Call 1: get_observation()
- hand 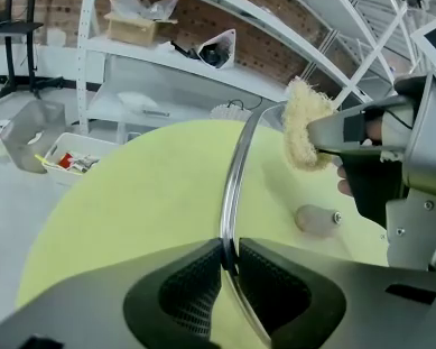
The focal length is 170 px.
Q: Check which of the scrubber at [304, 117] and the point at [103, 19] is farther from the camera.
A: The point at [103, 19] is further.
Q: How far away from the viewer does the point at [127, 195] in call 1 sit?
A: It's about 5.7 inches away.
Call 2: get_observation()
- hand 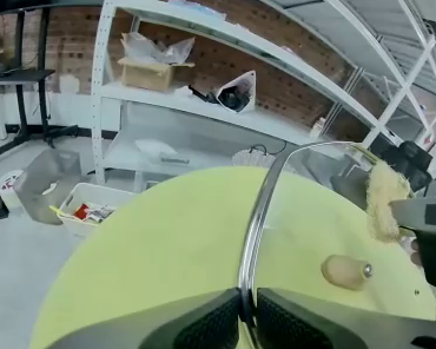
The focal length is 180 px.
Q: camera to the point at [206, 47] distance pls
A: The depth is 52.1 inches.
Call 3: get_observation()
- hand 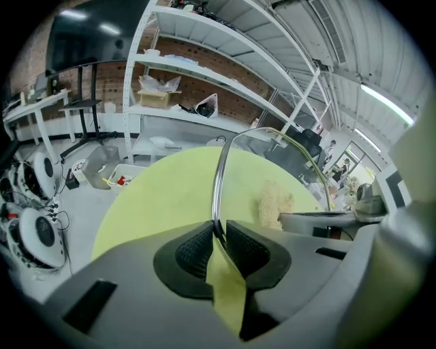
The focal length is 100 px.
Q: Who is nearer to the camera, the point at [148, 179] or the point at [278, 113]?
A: The point at [148, 179], by the look of it.
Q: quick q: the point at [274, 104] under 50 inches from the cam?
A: No.
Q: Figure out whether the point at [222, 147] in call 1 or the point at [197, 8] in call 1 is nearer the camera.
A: The point at [222, 147] in call 1 is nearer.
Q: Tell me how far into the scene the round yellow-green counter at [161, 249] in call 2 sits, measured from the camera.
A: The camera is 5.8 inches from the round yellow-green counter at [161, 249] in call 2.
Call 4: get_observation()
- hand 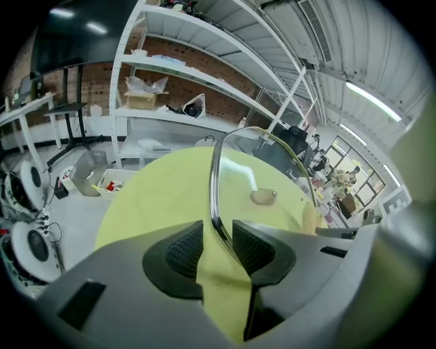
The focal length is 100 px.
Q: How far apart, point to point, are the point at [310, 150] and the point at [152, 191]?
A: Straight line: 91.2 inches.
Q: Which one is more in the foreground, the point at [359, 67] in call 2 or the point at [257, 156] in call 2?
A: The point at [257, 156] in call 2 is closer.
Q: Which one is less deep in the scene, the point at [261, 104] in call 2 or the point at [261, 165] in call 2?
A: The point at [261, 165] in call 2 is closer to the camera.
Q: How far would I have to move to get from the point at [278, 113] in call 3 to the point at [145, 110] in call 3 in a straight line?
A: Roughly 60.7 inches in a straight line.
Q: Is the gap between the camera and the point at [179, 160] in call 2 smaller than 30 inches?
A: No.
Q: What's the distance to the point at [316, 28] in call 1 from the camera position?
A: 50.0 inches from the camera.
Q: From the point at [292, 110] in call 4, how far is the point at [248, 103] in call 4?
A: It comes to 48.4 inches.
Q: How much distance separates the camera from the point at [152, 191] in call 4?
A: About 5.1 inches.
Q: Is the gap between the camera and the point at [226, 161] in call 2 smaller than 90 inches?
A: Yes.
